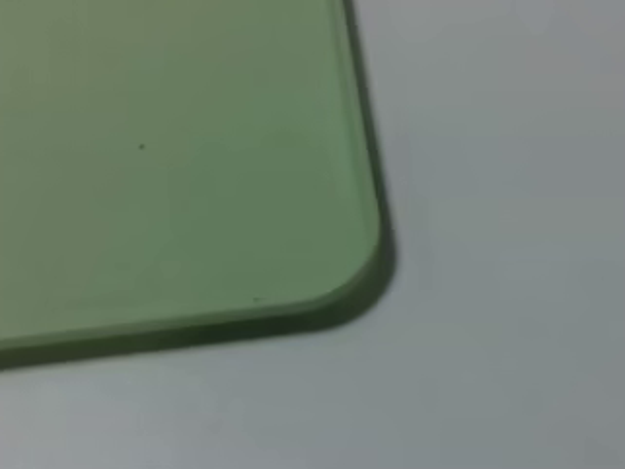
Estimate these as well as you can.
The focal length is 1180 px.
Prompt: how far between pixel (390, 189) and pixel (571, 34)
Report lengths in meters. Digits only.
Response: 0.108

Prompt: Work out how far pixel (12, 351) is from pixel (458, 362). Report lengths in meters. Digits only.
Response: 0.151

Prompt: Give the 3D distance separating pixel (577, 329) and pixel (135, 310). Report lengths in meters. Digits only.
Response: 0.152

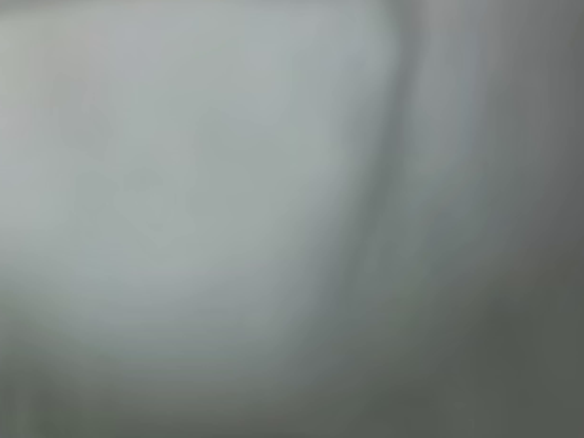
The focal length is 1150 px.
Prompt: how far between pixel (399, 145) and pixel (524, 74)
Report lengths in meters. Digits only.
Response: 0.025

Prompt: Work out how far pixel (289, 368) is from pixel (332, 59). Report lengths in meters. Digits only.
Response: 0.055

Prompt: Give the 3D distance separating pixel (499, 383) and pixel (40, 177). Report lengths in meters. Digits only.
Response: 0.090

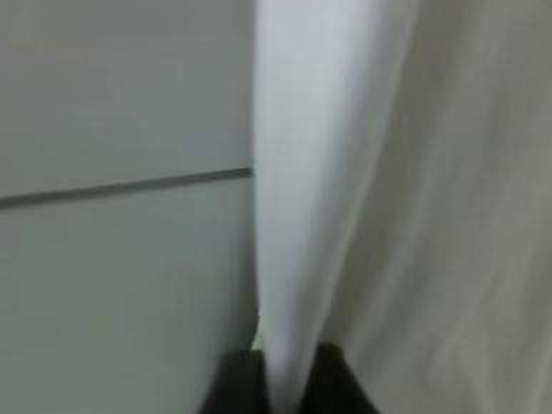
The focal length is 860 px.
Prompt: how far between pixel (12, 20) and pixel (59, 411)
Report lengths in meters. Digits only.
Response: 0.203

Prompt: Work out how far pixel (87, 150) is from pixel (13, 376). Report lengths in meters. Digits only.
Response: 0.115

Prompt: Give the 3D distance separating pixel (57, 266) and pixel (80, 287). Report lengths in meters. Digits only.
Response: 0.019

